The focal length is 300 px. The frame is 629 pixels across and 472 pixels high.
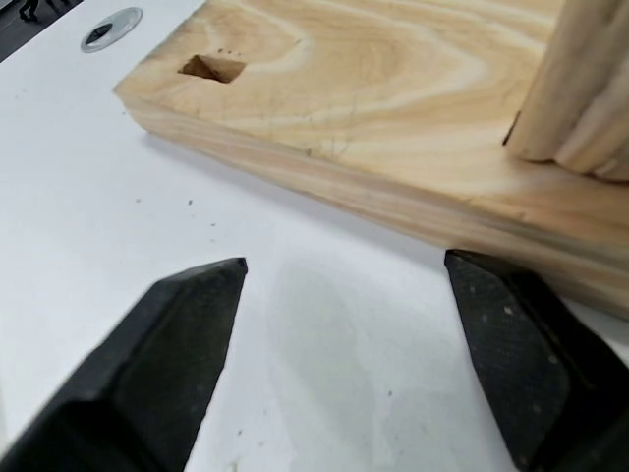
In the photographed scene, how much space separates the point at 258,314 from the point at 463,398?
70mm

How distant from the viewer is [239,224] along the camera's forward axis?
127 mm

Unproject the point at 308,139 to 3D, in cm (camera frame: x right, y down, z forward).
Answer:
(-0.6, -3.8, 10.0)

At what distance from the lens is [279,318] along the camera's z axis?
105 mm

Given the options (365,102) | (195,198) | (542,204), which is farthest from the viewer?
(195,198)

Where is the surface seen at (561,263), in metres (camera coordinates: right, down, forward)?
(0.061, 0.003, 0.077)

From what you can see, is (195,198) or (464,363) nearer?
(464,363)

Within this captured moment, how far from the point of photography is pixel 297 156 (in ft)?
0.34

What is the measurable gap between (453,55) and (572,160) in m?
0.06

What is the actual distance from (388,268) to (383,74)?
0.225 feet

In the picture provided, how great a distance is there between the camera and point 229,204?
13.4cm

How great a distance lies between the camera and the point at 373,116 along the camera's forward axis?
0.10 metres

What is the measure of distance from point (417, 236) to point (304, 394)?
0.07 metres

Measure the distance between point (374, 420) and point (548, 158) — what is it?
84mm

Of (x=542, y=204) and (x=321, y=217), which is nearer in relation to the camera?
(x=542, y=204)

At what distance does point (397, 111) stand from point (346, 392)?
0.09m

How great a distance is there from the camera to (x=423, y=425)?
85 millimetres

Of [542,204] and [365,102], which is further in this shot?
[365,102]

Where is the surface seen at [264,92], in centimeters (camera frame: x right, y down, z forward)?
(-2.4, -6.2, 11.6)

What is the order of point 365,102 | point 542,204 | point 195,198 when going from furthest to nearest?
point 195,198 → point 365,102 → point 542,204

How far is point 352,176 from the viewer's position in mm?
95

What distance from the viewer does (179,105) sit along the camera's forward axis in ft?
0.42

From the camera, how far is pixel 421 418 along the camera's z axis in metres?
0.09
